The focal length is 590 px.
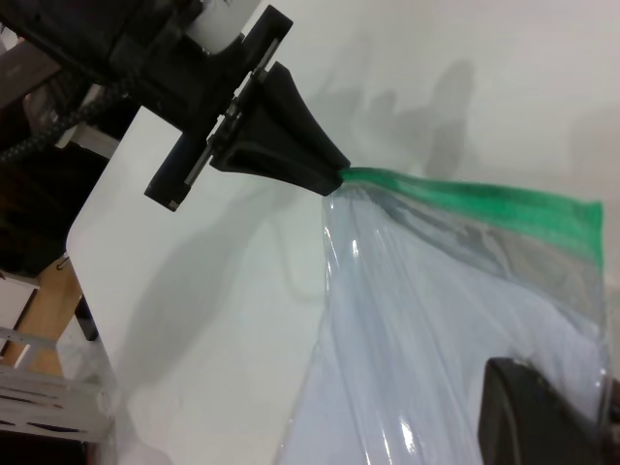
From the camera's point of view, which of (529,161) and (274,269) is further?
(274,269)

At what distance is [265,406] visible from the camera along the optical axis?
1.386ft

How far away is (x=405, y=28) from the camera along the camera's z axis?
1.470ft

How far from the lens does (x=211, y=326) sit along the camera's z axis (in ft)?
1.626

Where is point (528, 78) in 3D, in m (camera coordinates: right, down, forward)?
(0.135, -0.096, 0.358)

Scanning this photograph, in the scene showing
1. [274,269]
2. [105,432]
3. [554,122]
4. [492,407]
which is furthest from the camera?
[105,432]

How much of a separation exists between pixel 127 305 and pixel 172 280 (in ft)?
0.250

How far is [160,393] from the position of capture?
20.30 inches

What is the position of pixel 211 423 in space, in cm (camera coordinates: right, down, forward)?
(-7.2, 14.4, 45.6)

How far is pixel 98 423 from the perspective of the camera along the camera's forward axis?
3.747 ft

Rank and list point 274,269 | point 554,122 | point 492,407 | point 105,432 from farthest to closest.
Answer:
point 105,432, point 274,269, point 554,122, point 492,407

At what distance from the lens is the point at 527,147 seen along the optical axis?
0.343 m

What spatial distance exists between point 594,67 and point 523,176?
0.231 feet

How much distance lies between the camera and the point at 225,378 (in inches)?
18.23

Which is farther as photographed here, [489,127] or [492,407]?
[489,127]

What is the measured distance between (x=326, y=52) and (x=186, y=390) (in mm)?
309

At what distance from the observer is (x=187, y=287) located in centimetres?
54.0

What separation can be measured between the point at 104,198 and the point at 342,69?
1.242 feet

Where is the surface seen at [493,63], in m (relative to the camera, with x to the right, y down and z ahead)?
(0.121, -0.112, 0.380)

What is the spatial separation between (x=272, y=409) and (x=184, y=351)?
0.127 metres

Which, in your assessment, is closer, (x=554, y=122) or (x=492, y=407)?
(x=492, y=407)

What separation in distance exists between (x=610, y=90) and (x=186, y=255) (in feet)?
1.239

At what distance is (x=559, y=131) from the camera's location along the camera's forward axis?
1.090 ft
